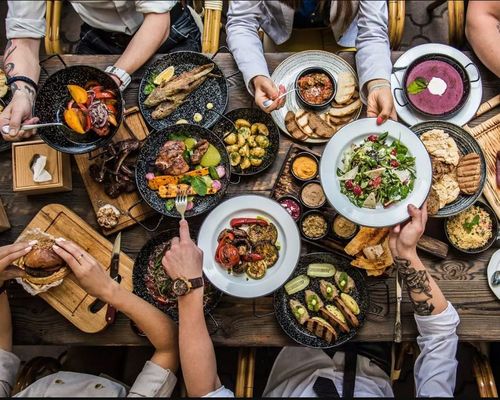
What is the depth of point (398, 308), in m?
2.002
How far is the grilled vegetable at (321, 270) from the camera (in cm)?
207.8
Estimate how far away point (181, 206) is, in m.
2.015
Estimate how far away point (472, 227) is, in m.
2.061
